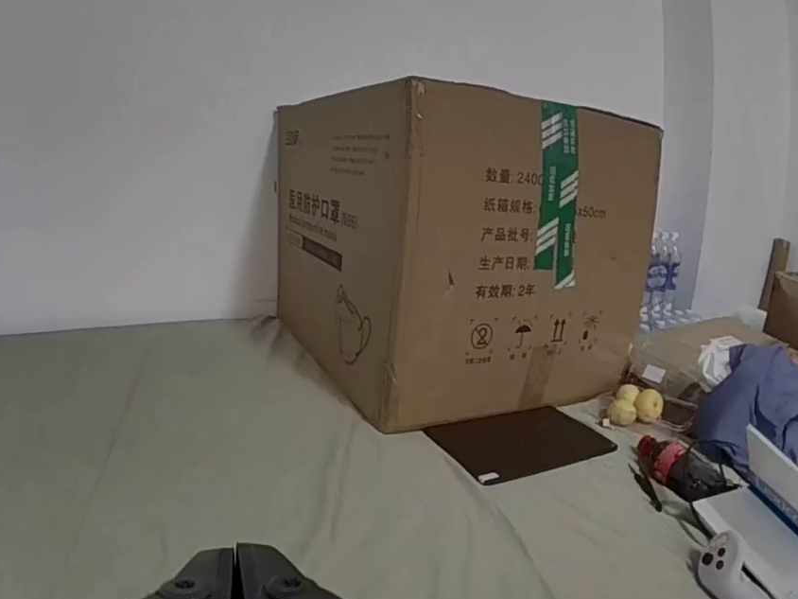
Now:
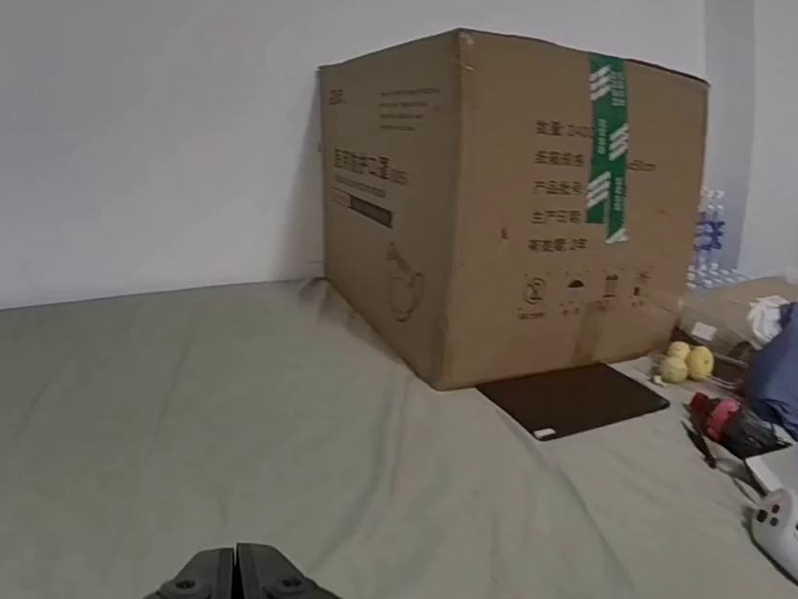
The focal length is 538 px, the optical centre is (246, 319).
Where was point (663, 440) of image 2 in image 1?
[609, 484]
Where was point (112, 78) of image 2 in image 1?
[74, 111]
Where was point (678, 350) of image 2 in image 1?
[627, 393]
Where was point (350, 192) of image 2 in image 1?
[303, 233]
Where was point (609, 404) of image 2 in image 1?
[556, 447]
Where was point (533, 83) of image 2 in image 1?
[485, 132]
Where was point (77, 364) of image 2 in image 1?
[26, 398]
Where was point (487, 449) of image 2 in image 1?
[429, 492]
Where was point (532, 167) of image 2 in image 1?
[481, 214]
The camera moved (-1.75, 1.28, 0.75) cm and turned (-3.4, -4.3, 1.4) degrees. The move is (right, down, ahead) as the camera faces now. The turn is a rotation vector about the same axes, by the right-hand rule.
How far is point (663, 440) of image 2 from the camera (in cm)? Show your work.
Match in image 1: (609, 484)
Lens distortion: too large to triangulate
Estimated depth ~ 56.1 cm
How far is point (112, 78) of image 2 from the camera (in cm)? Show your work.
Match in image 1: (74, 111)
Lens distortion: too large to triangulate
Estimated depth ~ 105.6 cm
